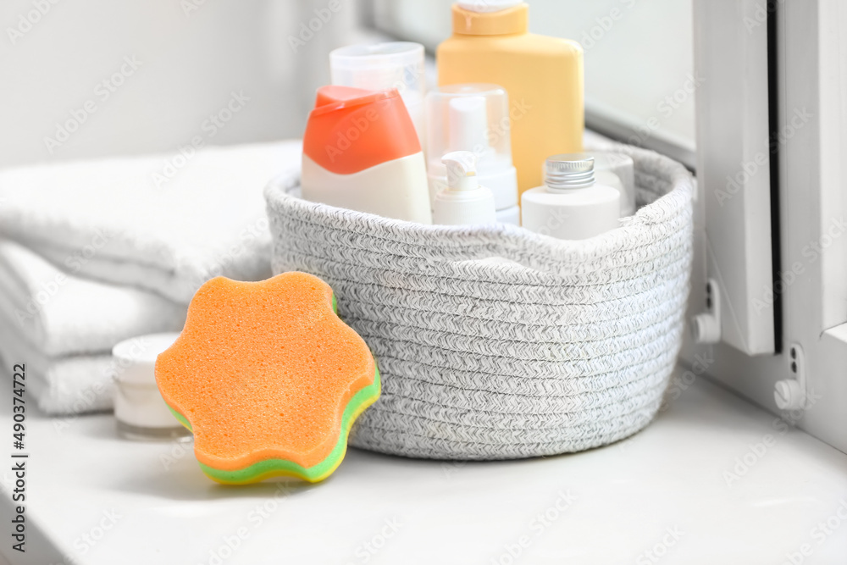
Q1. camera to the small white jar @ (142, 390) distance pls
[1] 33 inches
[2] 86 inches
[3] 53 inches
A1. [1]

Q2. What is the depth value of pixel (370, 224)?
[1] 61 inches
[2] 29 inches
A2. [2]

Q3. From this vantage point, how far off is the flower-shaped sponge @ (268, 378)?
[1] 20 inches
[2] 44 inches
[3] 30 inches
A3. [3]

